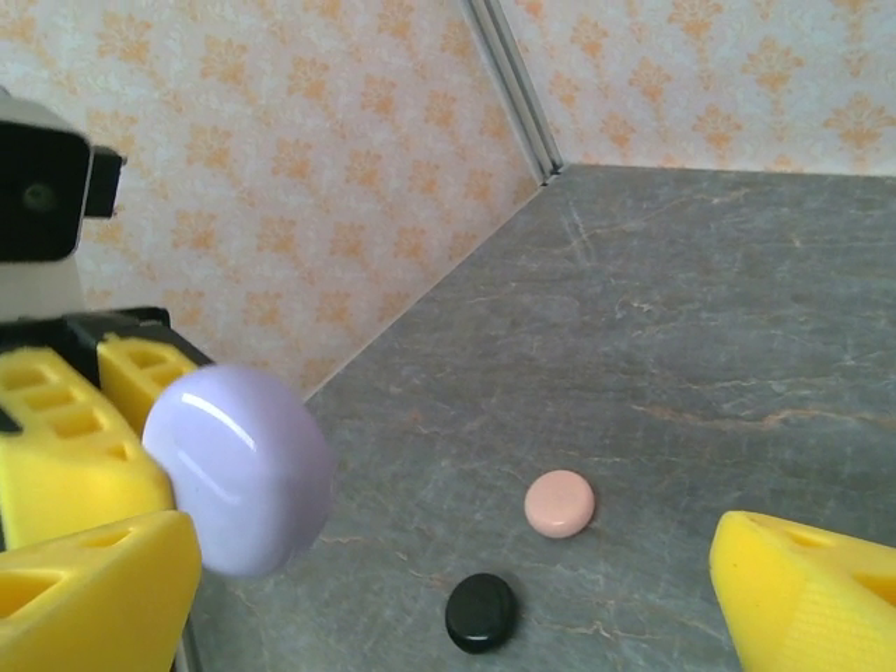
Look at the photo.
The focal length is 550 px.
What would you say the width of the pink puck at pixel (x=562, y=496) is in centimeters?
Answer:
Best guess: 4.8 cm.
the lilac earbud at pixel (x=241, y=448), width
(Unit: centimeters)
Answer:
That'd be about 3.5 cm.
